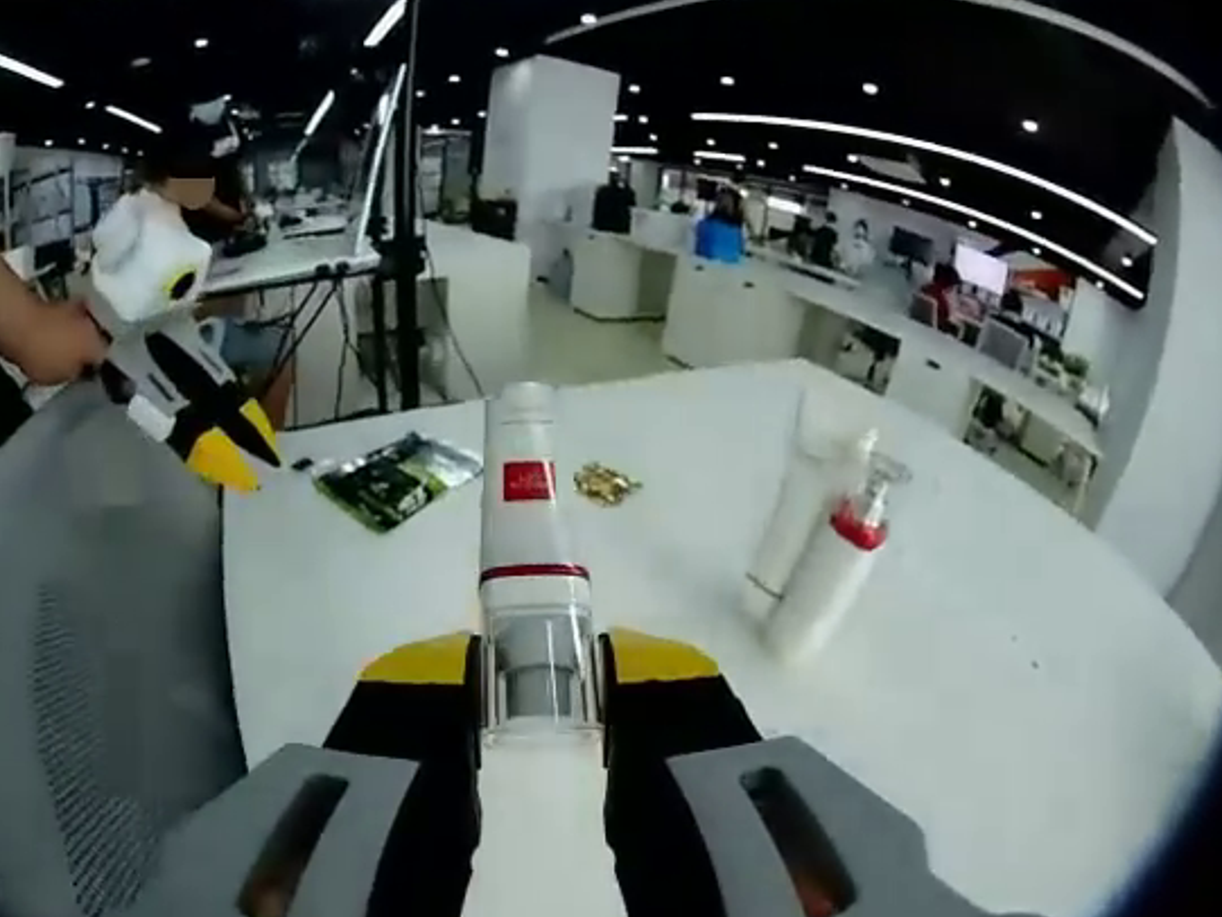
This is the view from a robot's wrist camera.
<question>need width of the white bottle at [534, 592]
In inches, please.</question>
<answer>I'd estimate 1.0 inches.</answer>
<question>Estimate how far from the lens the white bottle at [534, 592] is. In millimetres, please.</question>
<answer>Roughly 112 millimetres from the viewpoint.</answer>
